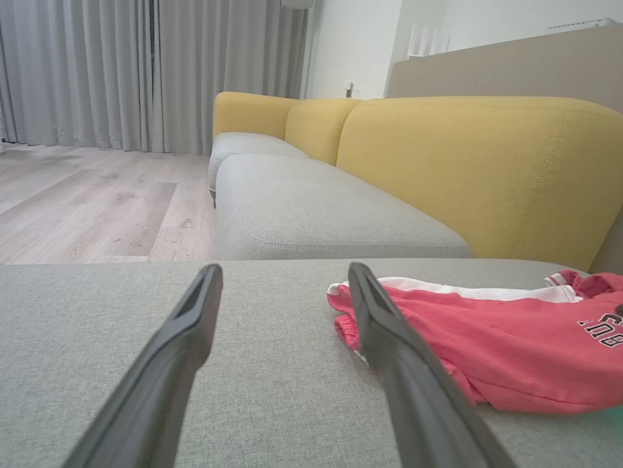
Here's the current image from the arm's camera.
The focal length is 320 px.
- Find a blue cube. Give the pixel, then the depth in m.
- This photo doesn't show any blue cube.
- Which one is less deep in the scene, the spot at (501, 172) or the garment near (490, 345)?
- The garment near (490, 345)
